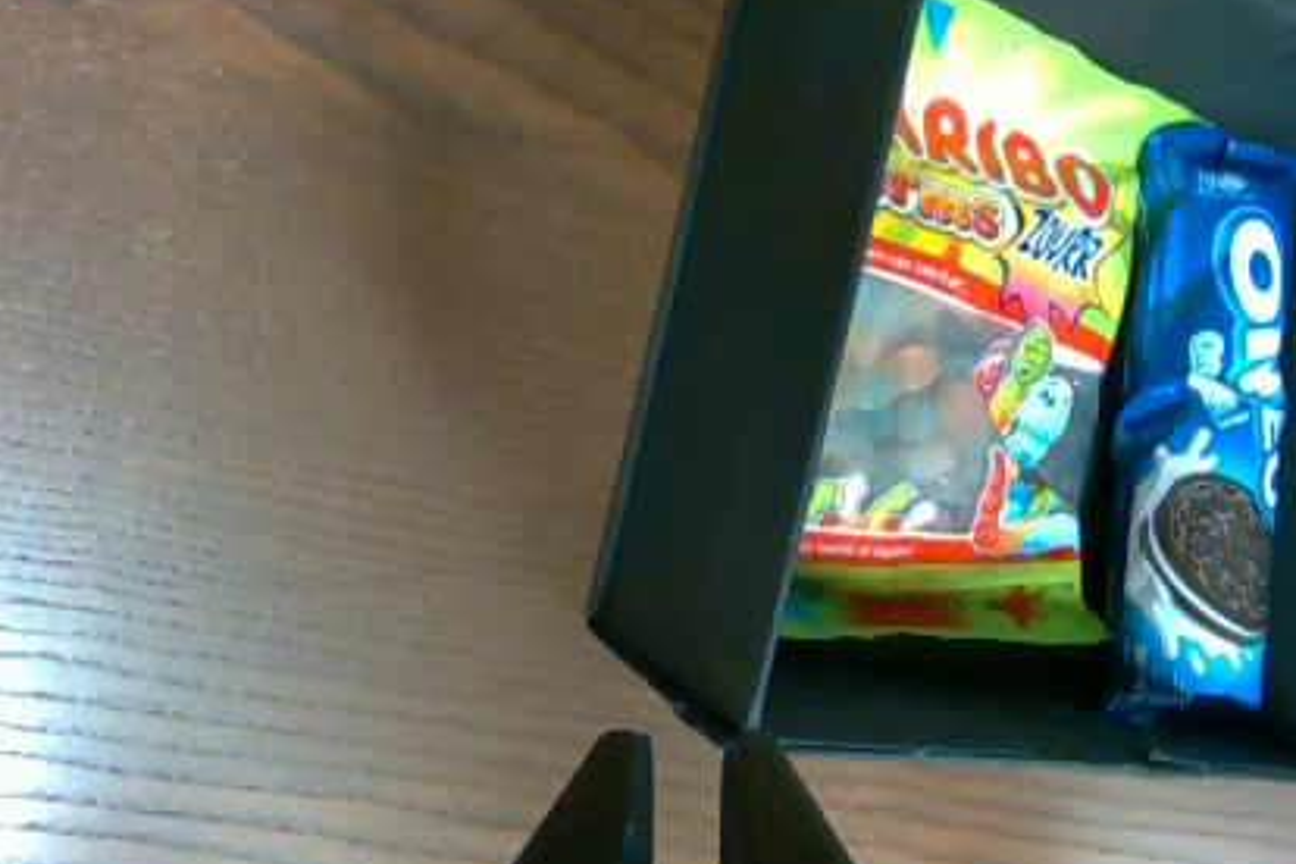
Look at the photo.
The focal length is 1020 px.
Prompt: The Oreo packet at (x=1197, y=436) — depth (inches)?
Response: roughly 11.4 inches

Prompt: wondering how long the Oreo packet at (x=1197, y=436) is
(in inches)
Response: roughly 6.5 inches

